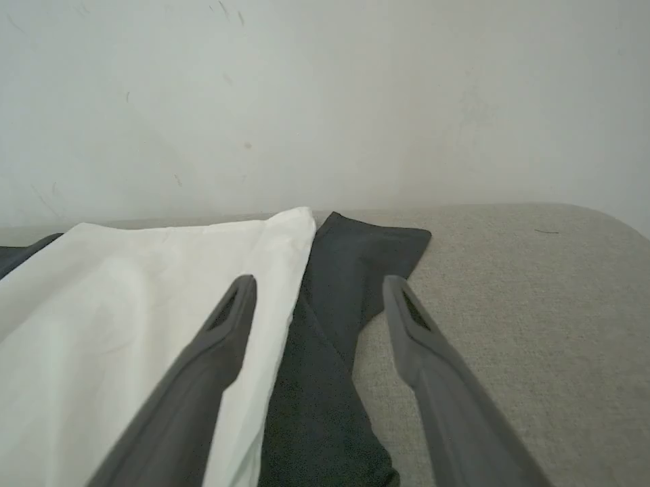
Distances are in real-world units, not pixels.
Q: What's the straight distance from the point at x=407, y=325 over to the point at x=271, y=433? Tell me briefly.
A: Roughly 113 mm in a straight line.
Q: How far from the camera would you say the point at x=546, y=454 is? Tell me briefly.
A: About 158 mm.
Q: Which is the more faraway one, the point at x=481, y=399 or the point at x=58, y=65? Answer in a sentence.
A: That would be the point at x=58, y=65.
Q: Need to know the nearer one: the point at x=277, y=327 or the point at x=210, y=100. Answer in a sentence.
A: That would be the point at x=277, y=327.
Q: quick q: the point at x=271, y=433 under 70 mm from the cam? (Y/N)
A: N.
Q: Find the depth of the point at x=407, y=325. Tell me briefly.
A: 89 mm from the camera.
